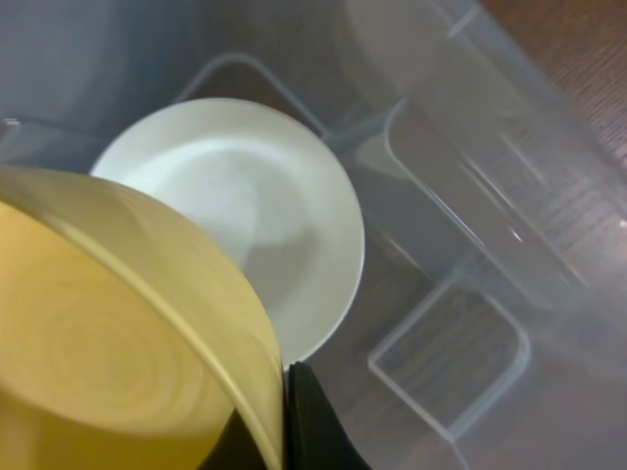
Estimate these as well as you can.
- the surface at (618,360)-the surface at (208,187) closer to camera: The surface at (208,187)
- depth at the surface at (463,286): 25 cm
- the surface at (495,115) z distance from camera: 24 cm
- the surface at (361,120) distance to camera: 23 cm
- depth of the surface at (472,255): 24 cm
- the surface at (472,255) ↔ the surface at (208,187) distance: 15 cm
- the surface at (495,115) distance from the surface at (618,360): 16 cm
